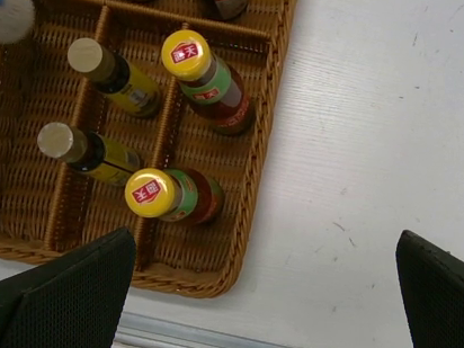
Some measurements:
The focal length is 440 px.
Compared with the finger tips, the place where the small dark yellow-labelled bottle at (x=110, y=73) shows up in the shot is higher.
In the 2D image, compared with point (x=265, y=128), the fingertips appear lower.
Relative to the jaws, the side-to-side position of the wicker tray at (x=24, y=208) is 0.28m left.
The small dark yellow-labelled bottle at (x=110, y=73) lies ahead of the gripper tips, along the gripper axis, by 0.22m.
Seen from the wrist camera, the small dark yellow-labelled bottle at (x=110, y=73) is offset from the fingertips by 0.14m left.
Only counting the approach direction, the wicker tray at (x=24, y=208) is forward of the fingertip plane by 0.21m.
